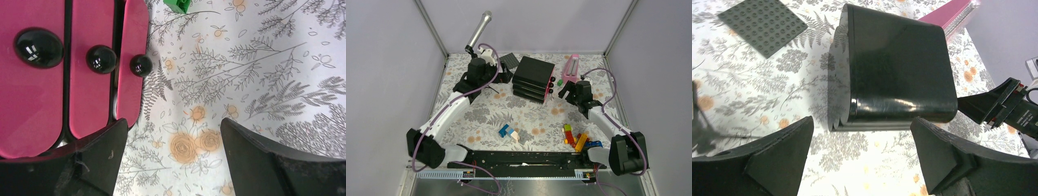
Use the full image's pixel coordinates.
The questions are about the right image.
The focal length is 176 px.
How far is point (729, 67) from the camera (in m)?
0.35
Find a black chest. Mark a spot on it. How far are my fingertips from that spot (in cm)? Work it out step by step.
Where the fingertips would meet: at (863, 122), depth ≈ 14.9 cm
Black chest: at (898, 69), depth ≈ 26.7 cm
Forward = object depth - fingertip depth = 26.7 - 14.9 = 11.8 cm
Right of the fingertips ≈ 5.2 cm
Down from the fingertips ≈ -6.5 cm
Straight-line distance = sqrt(forward^2 + right^2 + down^2) = sqrt(11.8^2 + 5.2^2 + (-6.5)^2) = 14.4 cm
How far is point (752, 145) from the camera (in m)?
0.09
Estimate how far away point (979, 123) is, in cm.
34.7
